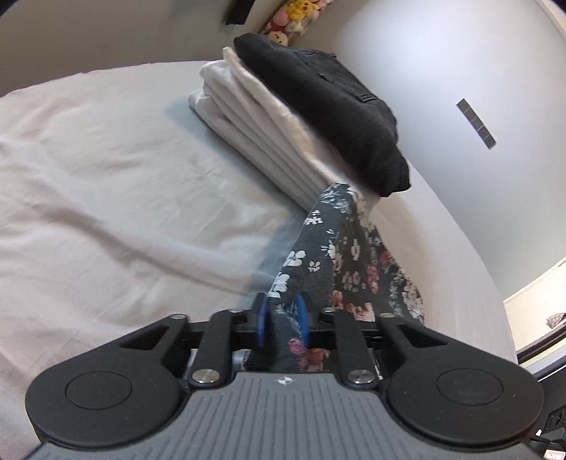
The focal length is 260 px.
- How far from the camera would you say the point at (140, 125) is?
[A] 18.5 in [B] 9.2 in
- B
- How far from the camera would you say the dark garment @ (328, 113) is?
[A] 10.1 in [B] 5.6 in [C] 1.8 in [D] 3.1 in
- A
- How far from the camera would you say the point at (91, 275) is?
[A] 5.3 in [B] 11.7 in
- A
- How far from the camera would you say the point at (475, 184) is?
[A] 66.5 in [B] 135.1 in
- A
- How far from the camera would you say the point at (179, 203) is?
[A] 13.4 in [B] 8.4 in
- B
